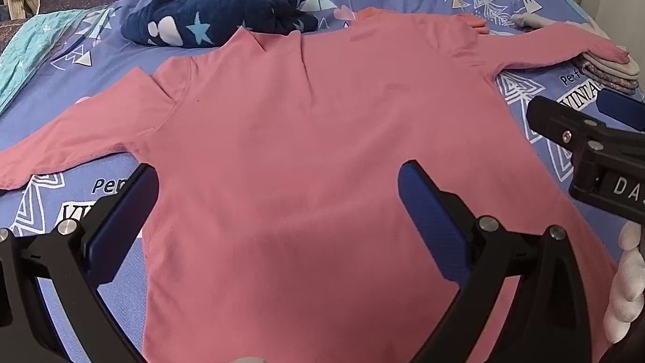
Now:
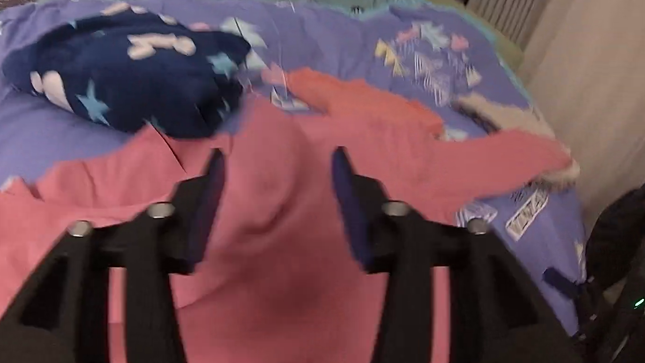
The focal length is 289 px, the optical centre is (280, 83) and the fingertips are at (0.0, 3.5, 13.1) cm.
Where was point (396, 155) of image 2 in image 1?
[437, 41]
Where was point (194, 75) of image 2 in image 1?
out of view
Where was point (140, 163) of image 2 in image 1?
[233, 51]
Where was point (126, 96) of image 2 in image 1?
[223, 12]
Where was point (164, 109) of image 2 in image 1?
[250, 14]
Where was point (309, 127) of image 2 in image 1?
[362, 25]
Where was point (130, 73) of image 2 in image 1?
out of view
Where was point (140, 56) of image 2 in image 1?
out of view
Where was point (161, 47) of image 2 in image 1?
out of view
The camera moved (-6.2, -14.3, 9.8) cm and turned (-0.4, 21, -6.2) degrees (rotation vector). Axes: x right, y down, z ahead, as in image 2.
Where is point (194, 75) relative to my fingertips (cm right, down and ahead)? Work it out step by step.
In image 1: out of view, so can't triangulate
Estimated depth: about 30.7 cm
Right of the camera: about -9.5 cm
Down from the camera: about -0.8 cm
Offset = (right, down, depth) - fingertips = (-9.5, -0.8, 30.7) - (0.0, 3.5, 13.1) = (-9.5, -4.3, 17.6) cm
If I closed now, would that point be between the fingertips? no
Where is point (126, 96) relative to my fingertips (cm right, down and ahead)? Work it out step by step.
In image 1: (223, 12)
Lens distortion: noticeable, but triangulation still works here
With the camera's turn undone = (223, 12) rotated by (0.4, -21, 6.2) degrees = (108, -14)
Parallax in y = -14 - 96 = -110 px
Pixels from centre = -14 - 83 = -97 px
Depth = (focal length * move down - pixels from centre * move ahead) / parallax = (289 * (-14.3) - (-97) * 9.8) / (-110) = (-4132.7 - (-950.6)) / (-110) = -3182.1 / (-110) = 28.9 cm
Right of the camera: about -17.1 cm
Down from the camera: about 1.5 cm
Offset = (right, down, depth) - fingertips = (-17.1, 1.5, 28.9) - (0.0, 3.5, 13.1) = (-17.1, -2.0, 15.8) cm
If I closed now, would that point be between the fingertips? no
